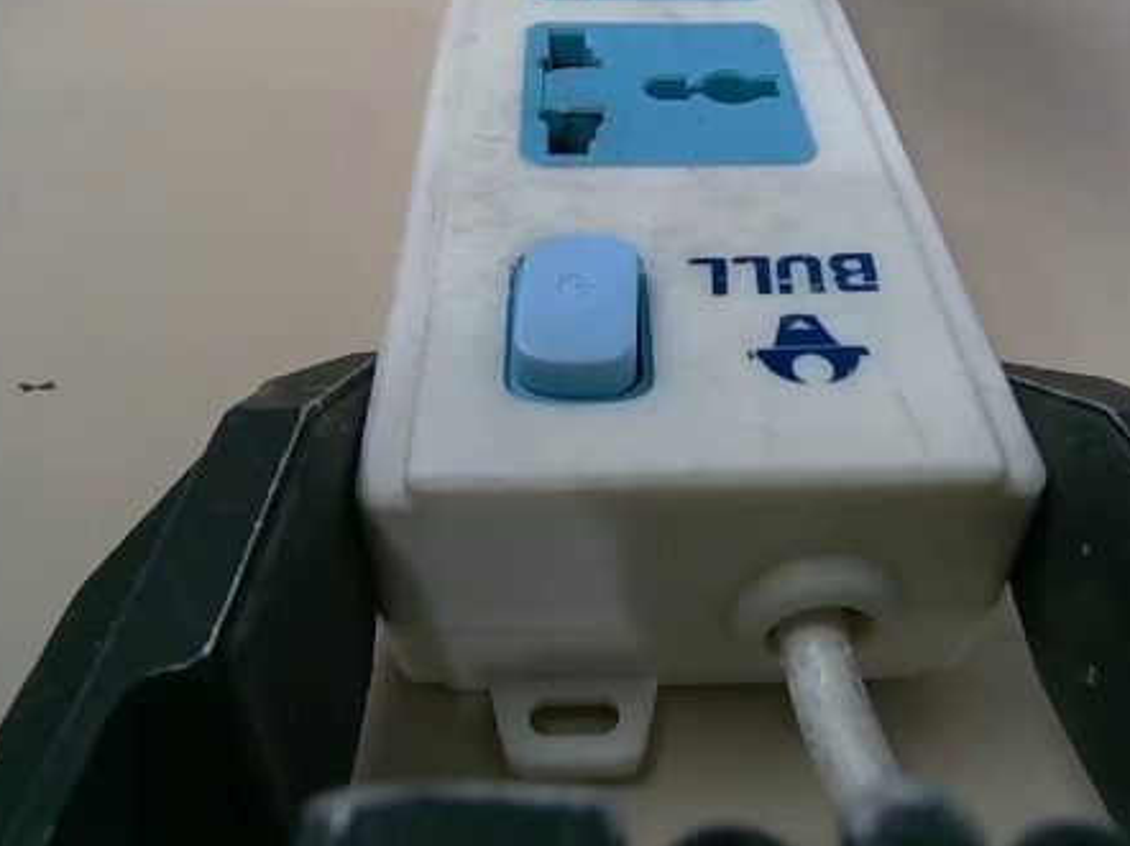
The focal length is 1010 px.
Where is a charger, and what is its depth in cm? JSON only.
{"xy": [699, 433], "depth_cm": 7.8}
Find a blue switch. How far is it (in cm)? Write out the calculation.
Location: (579, 282)
Opposite edges: (510, 318), (642, 318)
Span in pixels = 642 − 510 = 132 px
Actual span ≈ 1.1 cm
Distance from the camera = focal length × actual span / span in pixels = 1010 × 1.1 / 132 = 8.4 cm
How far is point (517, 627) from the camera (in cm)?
8.5
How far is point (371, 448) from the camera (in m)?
0.078
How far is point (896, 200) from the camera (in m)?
0.101
